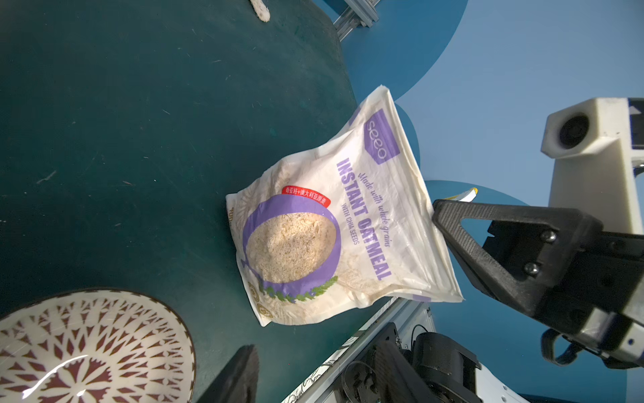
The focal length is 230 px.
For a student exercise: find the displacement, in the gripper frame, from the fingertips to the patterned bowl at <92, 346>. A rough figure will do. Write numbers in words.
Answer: Left: one hundred forty-nine millimetres, then down: fifty millimetres, then forward: thirty-four millimetres
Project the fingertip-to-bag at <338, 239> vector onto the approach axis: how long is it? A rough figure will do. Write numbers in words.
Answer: Ninety-four millimetres
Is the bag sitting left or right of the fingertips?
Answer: Right
